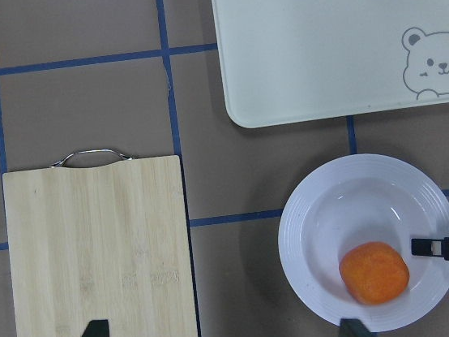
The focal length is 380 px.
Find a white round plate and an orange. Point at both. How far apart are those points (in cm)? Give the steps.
White round plate: at (361, 198), depth ≈ 49.8 cm
Orange: at (374, 271), depth ≈ 45.4 cm
Difference in the image plane ≈ 8.8 cm
Depth difference = 49.8 − 45.4 = 4.4 cm
Distance = √(difference in the image plane² + depth difference²) = √(8.8² + 4.4²) = 9.8 cm
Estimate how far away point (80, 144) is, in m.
0.518
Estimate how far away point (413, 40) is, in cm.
51.7
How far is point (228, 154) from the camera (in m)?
0.518
